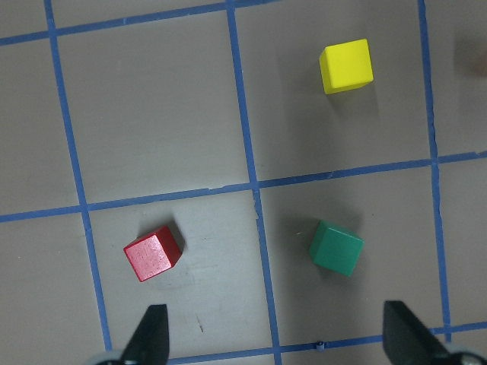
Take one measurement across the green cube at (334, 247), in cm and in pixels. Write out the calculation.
Physical size ≈ 6.0 cm
Opposite edges: (313, 239), (357, 256)
Apparent size = sqrt((357 - 313)^2 + (256 - 239)^2) = 47 px
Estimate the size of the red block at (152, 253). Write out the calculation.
Physical size ≈ 6.3 cm
Opposite edges: (131, 265), (175, 242)
Apparent size = sqrt((175 - 131)^2 + (265 - 242)^2) = 50 px
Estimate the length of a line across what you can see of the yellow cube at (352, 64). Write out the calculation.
Physical size ≈ 5.7 cm
Opposite edges: (321, 71), (370, 61)
Apparent size = sqrt((370 - 321)^2 + (71 - 61)^2) = 50 px
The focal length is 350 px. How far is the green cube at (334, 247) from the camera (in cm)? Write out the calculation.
Depth = focal length * physical size / apparent size = 350 * 6.0 / 47 = 44.7 cm
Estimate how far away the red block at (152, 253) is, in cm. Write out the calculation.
Depth = focal length * physical size / apparent size = 350 * 6.3 / 50 = 44.1 cm
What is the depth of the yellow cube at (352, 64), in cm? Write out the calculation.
Depth = focal length * physical size / apparent size = 350 * 5.7 / 50 = 39.9 cm
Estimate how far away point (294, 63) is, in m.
0.465
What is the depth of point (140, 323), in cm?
12.9
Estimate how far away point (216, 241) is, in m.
0.493
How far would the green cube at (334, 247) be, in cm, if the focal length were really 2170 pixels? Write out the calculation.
Depth = focal length * physical size / apparent size = 2170 * 6.0 / 47 = 277.0 cm
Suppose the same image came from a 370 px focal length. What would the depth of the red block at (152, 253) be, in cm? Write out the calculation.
Depth = focal length * physical size / apparent size = 370 * 6.3 / 50 = 46.6 cm
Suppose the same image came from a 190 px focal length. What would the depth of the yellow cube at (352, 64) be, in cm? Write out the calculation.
Depth = focal length * physical size / apparent size = 190 * 5.7 / 50 = 21.7 cm
